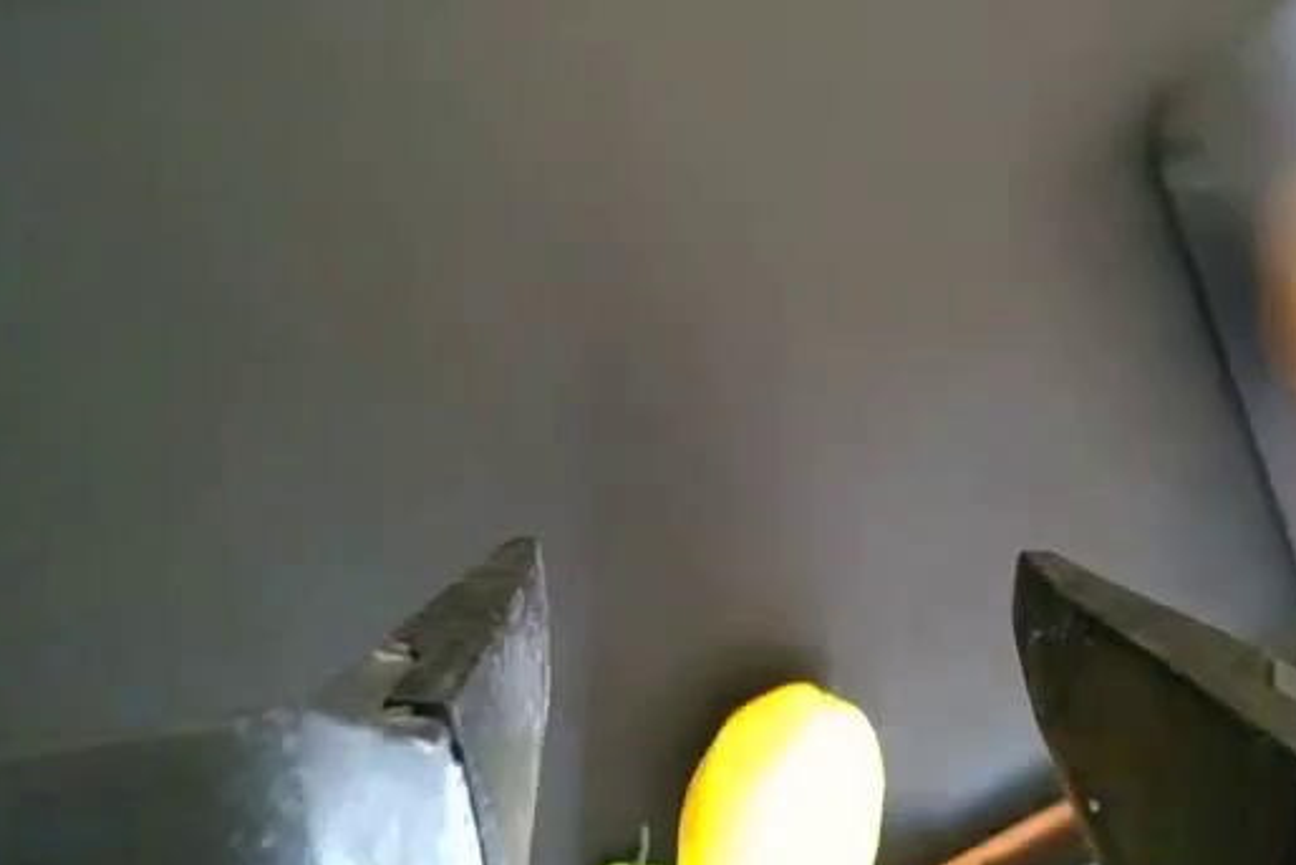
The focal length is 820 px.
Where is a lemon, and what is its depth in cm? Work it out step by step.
Location: (777, 795)
Opposite edges: (687, 794), (883, 794)
Size in the image = 883 - 687 = 196 px
Real size ≈ 4.9 cm
Distance = focal length * real size / size in the image = 820 * 4.9 / 196 = 20.5 cm
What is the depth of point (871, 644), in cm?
23.7
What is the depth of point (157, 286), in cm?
20.6
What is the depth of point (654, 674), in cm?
23.1
